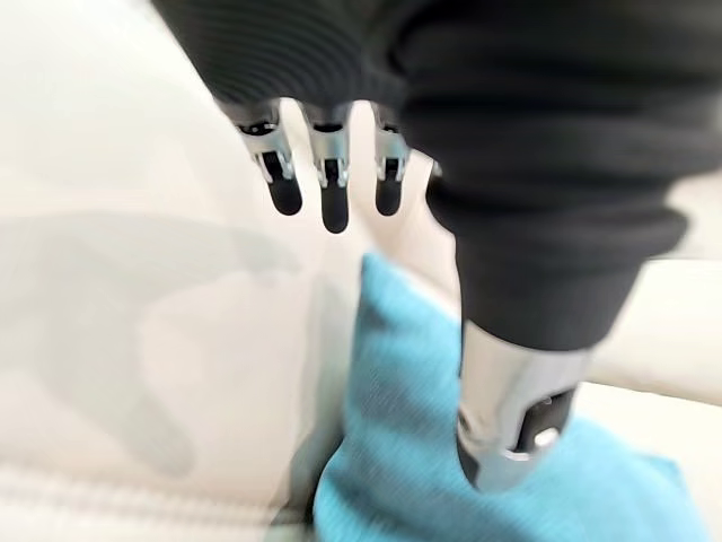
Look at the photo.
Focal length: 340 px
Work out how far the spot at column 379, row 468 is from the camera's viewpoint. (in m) The spot at column 379, row 468 sits about 0.148 m away.
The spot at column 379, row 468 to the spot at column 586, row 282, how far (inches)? ~5.1 in
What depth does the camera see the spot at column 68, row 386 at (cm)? 11.7 cm, roughly.
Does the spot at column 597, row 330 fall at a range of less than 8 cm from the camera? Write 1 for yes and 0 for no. 1
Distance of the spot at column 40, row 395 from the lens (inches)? 4.4 in or so.
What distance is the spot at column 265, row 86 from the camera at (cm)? I'd estimate 7.6 cm.
